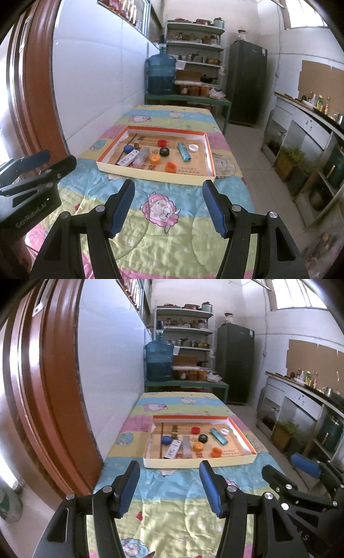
With the spot at [222, 496] set to zero depth, the shallow cardboard tray at [175, 463] sits at 23 cm.
The teal tube at [218, 435] sits 40 cm from the camera.
Of the white packet at [172, 449] and the dark fridge at [235, 363], the one in front from the camera's view is the white packet.
The camera depth at the spot at [247, 500] is 7 cm.
The camera is separated from the spot at [137, 491] by 25 cm.
Looking through the camera, the spot at [191, 331] is about 182 cm away.
